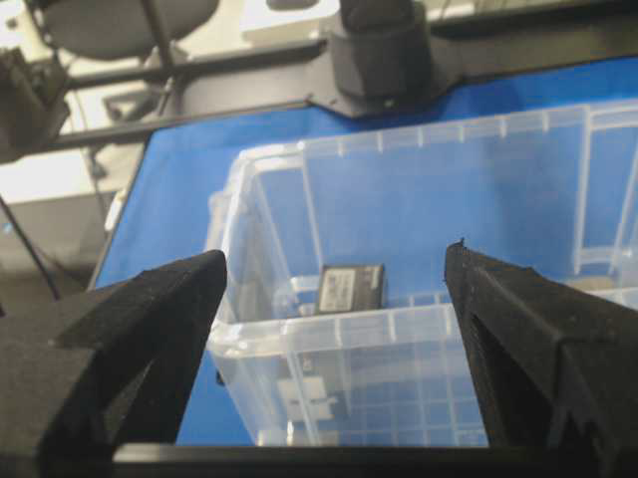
Does this frame include the box?
yes
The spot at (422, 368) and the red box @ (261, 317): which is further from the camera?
red box not found
is the spot at (277, 82) further away than 50 centimetres from cam
yes
the spot at (43, 118) vs the spot at (519, 141), which is further away
the spot at (43, 118)
